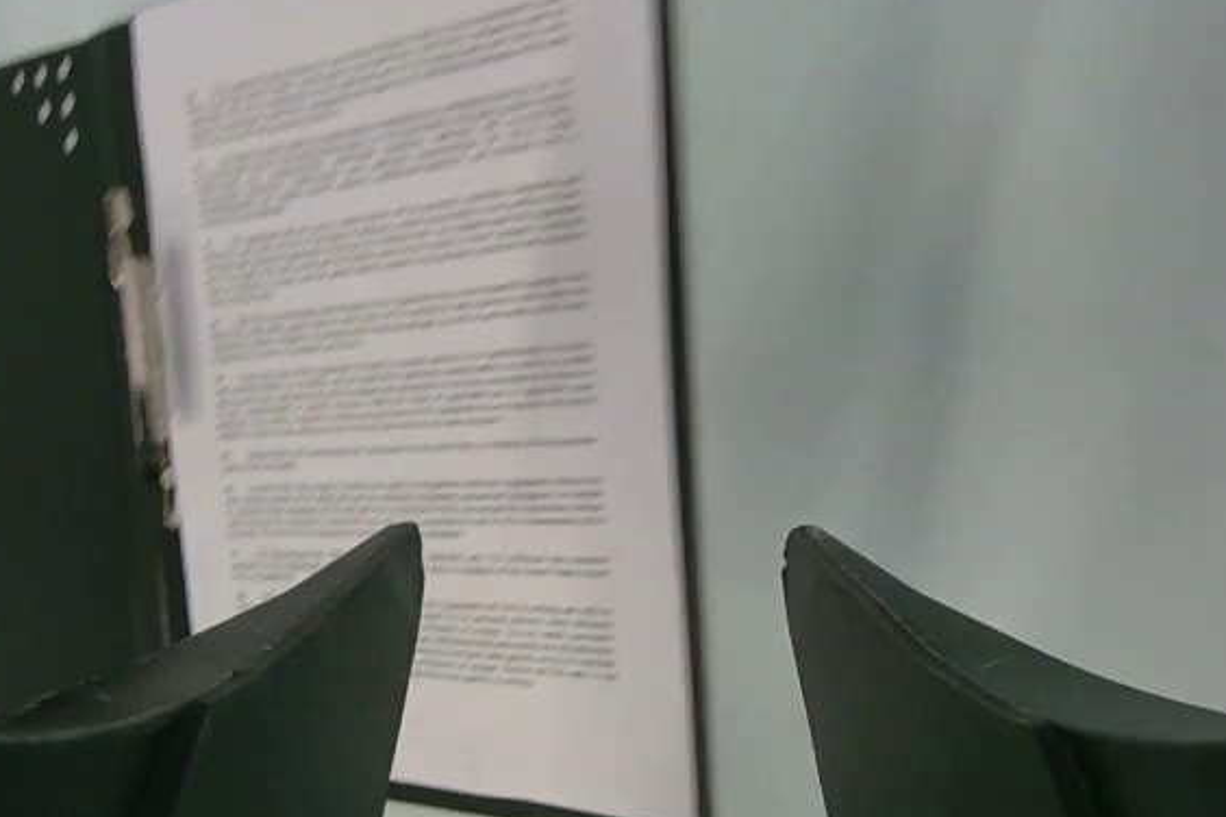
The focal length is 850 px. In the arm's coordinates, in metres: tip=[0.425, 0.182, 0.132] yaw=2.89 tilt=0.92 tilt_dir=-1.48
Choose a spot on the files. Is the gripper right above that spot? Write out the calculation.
Files: at (427, 311)
Going straight down, the gripper lands at: (762, 487)
Offset right in the picture: about -0.118 m
Offset up in the picture: about 0.058 m
Picture right, in the arm's axes = (cos(yaw), sin(yaw)) = (cos(2.89), sin(2.89)) = (-0.969, 0.249)
Picture up, in the arm's axes = (-sin(yaw), cos(yaw)) = (-0.249, -0.969)
Move = offset right * picture right + offset up * picture up = -0.118 * (-0.969, 0.249) + 0.058 * (-0.249, -0.969) = (0.100, -0.086) m
New position = tip + move = (0.425, 0.182) + (0.100, -0.086) = (0.525, 0.096) m
Distance to move = sqrt(0.100^2 + (-0.086)^2) = 0.132 m
Lined up (within 0.02 m)? 0.132 >= 0.02, so no
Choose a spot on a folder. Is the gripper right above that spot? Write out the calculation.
Folder: at (11, 400)
Going straight down, the gripper lands at: (762, 487)
Offset right in the picture: about -0.352 m
Offset up in the picture: about 0.030 m
Picture right, in the arm's axes = (cos(yaw), sin(yaw)) = (cos(2.89), sin(2.89)) = (-0.969, 0.249)
Picture up, in the arm's axes = (-sin(yaw), cos(yaw)) = (-0.249, -0.969)
Move = offset right * picture right + offset up * picture up = -0.352 * (-0.969, 0.249) + 0.030 * (-0.249, -0.969) = (0.334, -0.117) m
New position = tip + move = (0.425, 0.182) + (0.334, -0.117) = (0.759, 0.065) m
Distance to move = sqrt(0.334^2 + (-0.117)^2) = 0.354 m
Lined up (within 0.02 m)? 0.354 >= 0.02, so no
